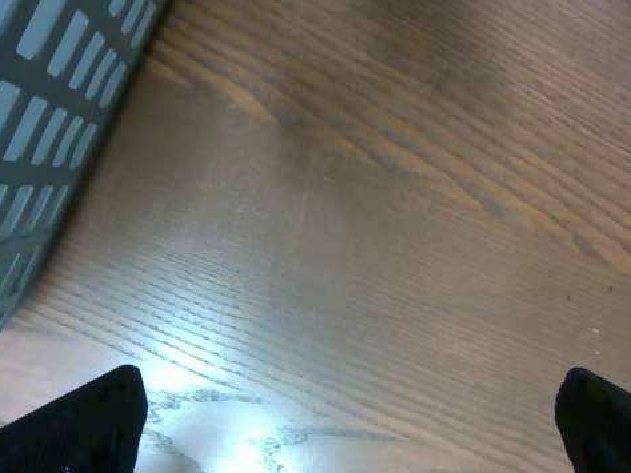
What's the distance to pixel (554, 367) from the camera position, in m? about 0.330 m
Find the distance between pixel (436, 276) and the camera. [m] about 0.314 m
How much distance separates the camera from pixel (468, 21), in m? about 0.304 m
In terms of distance from the camera, does pixel (92, 132) exceed pixel (570, 99)? True or false? false
